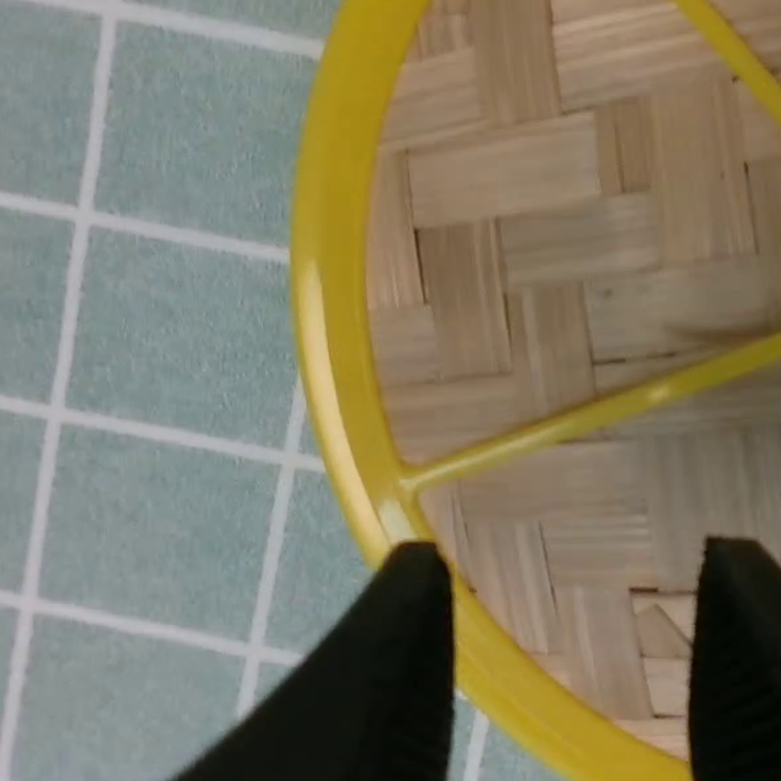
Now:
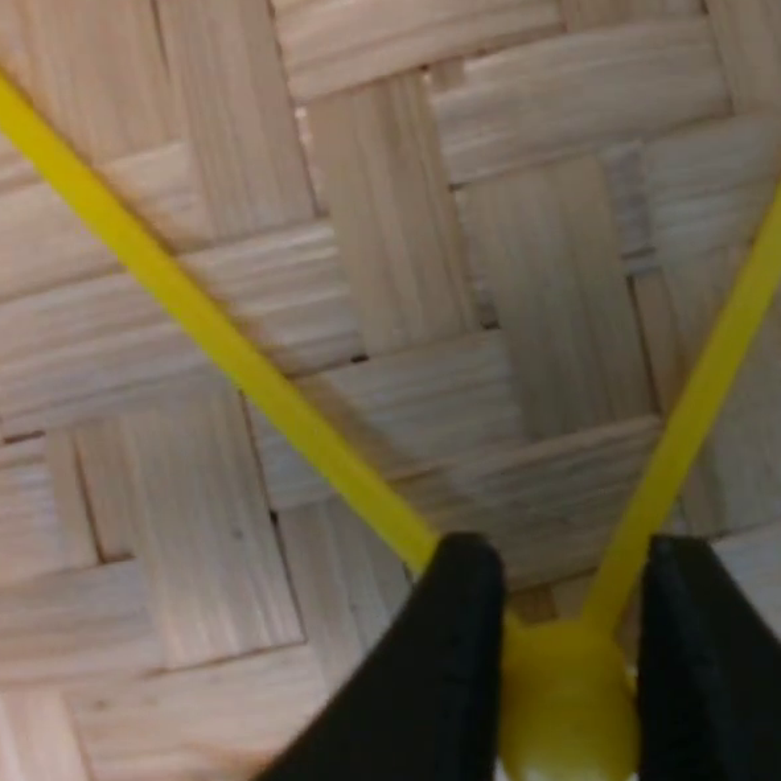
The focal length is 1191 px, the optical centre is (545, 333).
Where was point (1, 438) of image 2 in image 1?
[561, 111]
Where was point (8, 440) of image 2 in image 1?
[566, 113]
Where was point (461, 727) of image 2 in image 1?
on the gripper
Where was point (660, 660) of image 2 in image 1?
on the gripper
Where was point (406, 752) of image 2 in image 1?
on the gripper
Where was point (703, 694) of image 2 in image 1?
on the gripper
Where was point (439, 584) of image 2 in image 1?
on the gripper
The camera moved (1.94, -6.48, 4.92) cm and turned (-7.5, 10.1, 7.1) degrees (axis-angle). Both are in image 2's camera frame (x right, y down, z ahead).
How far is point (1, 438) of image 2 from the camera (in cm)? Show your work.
Match in image 1: (561, 111)
Lens distortion: small
With the camera's turn undone = (561, 111) rotated by (7.5, -10.1, -7.1) degrees = (307, -47)
Parallax in y = -47 - 438 = -485 px
Pixels from centre = -47 - 333 = -380 px
Depth = (focal length × move down - pixels from centre × move ahead) / parallax = (1191 × (-6.48) - (-380) × 4.92) / (-485) = (-7717.68 - (-1869.6)) / (-485) = -5848.08 / (-485) = 12.1 cm
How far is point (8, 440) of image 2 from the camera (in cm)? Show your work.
Match in image 1: (566, 113)
Lens distortion: small
With the camera's turn undone = (566, 113) rotated by (7.5, -10.1, -7.1) degrees = (313, -45)
Parallax in y = -45 - 440 = -485 px
Pixels from centre = -45 - 333 = -378 px
Depth = (focal length × move down - pixels from centre × move ahead) / parallax = (1191 × (-6.48) - (-378) × 4.92) / (-485) = (-7717.68 - (-1859.76)) / (-485) = -5857.92 / (-485) = 12.1 cm
